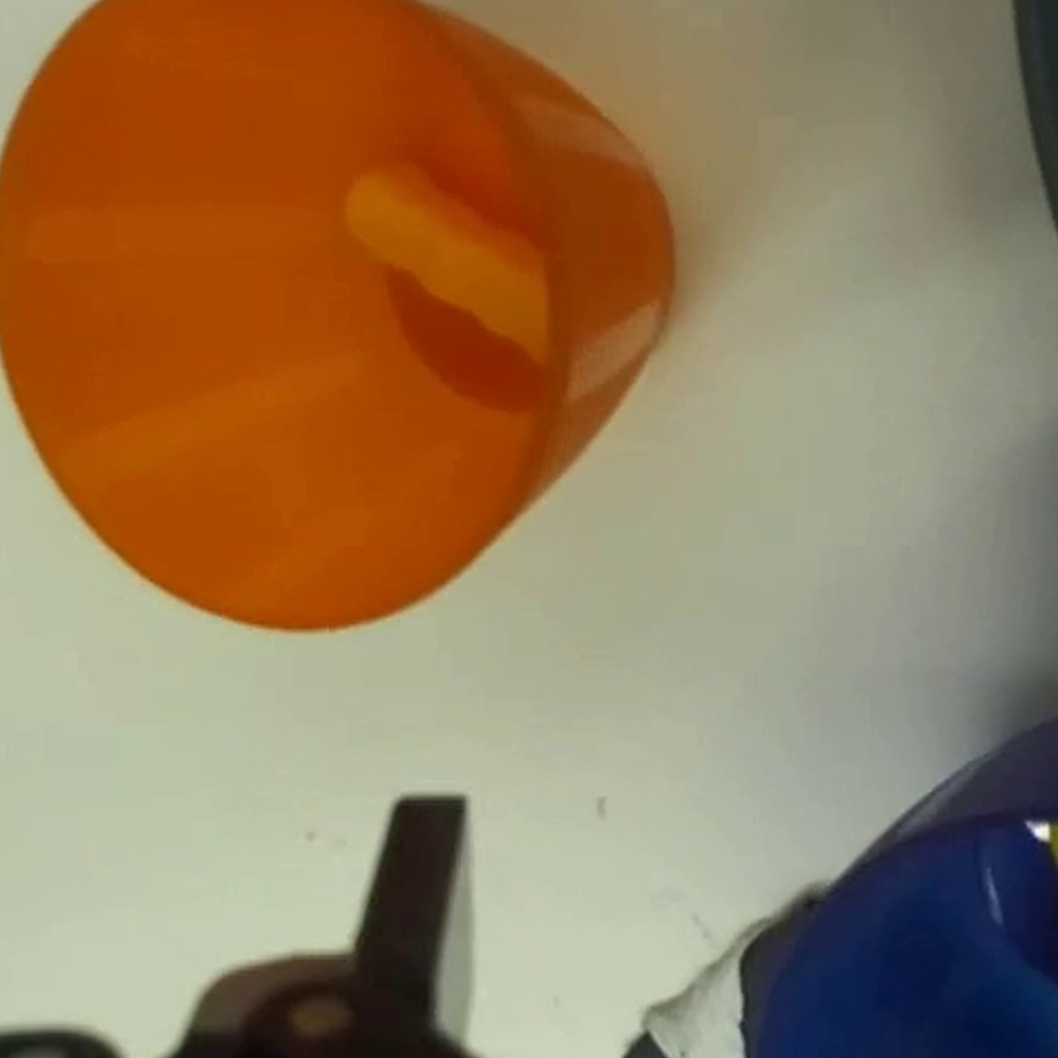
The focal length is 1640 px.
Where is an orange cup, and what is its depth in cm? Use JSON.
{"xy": [289, 303], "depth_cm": 25.1}
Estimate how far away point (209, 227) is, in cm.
23.3
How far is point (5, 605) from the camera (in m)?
0.324
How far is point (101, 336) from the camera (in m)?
0.219
